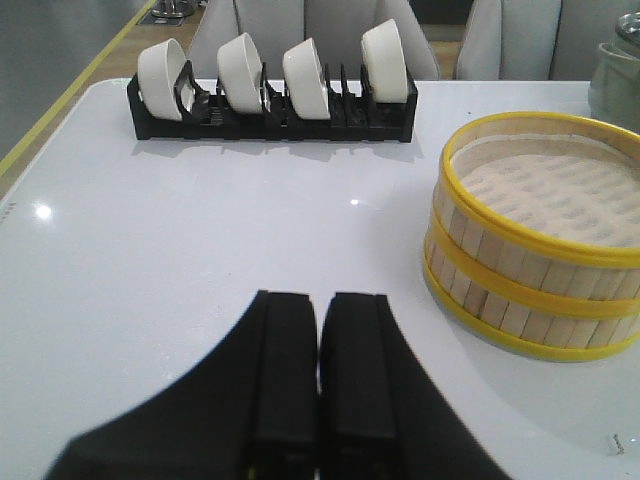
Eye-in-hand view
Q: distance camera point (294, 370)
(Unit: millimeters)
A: 87 millimeters.
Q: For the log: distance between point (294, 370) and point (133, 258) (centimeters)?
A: 47.7 centimeters.
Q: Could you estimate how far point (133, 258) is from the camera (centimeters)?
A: 52.2 centimeters.
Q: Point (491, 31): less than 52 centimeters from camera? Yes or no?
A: No.
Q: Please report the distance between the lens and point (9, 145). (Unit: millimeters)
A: 2218 millimeters.
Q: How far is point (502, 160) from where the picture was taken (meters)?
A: 0.512 meters.
